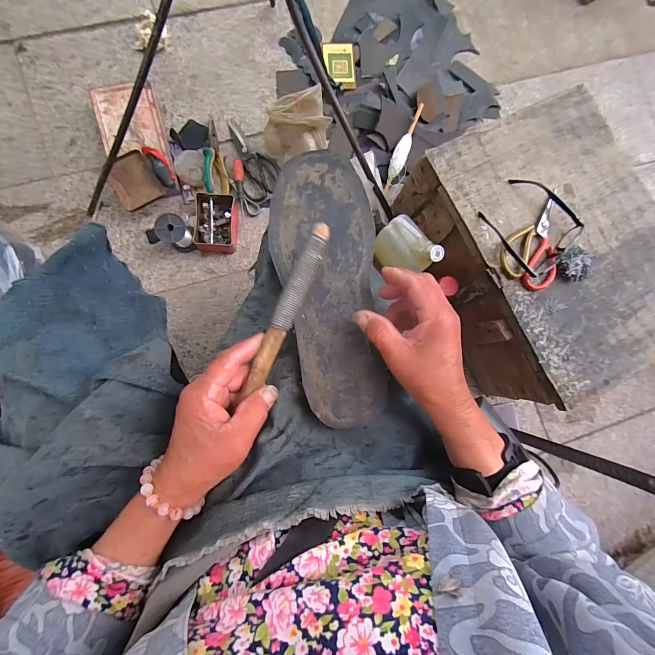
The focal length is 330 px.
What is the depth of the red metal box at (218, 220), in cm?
70.9
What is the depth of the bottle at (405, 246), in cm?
64.2
